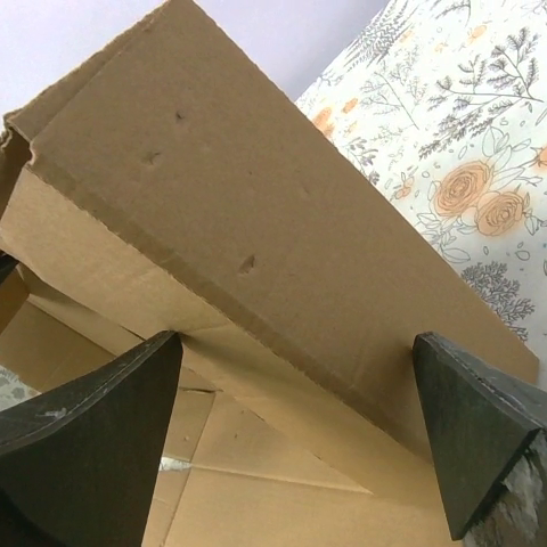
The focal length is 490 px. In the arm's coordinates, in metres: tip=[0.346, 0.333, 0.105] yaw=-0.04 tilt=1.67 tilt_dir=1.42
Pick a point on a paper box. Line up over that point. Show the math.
Paper box: pixel (211, 194)
Where the gripper would land: (296, 339)
Offset right in the image ≈ 0.022 m (as if seen from straight overhead; perspective puts the point's pixel left of the landing spot)
Offset up in the image ≈ 0.004 m
Image right, in the arm's axes = (cos(yaw), sin(yaw)) = (cos(-0.04), sin(-0.04)) = (0.999, -0.040)
Image up, in the arm's axes = (-sin(yaw), cos(yaw)) = (0.040, 0.999)
Move = offset right * image right + offset up * image up = 0.022 * (0.999, -0.040) + 0.004 * (0.040, 0.999) = (0.022, 0.003) m
Target = tip + move = (0.346, 0.333) + (0.022, 0.003) = (0.368, 0.336) m
Length of the move = sqrt(0.022^2 + 0.003^2) = 0.022 m
Lined up before moving (within 0.02 m)? 0.022 >= 0.02, so no
